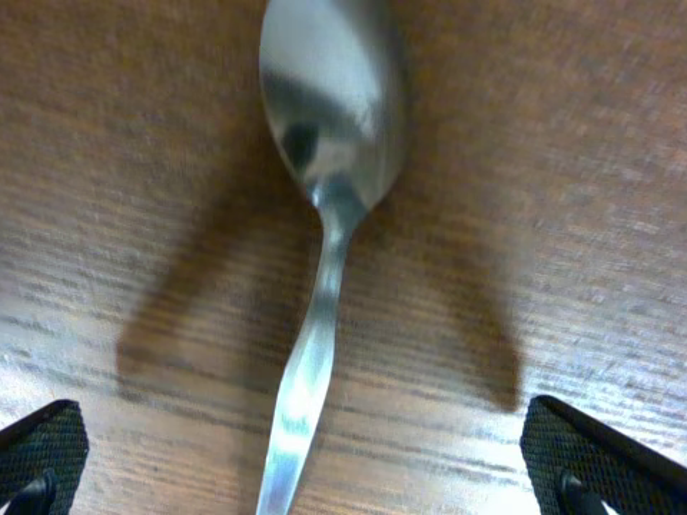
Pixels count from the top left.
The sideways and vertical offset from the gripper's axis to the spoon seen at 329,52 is 0.5 centimetres right and 6.9 centimetres up.
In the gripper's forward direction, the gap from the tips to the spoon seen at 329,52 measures 1.5 centimetres.
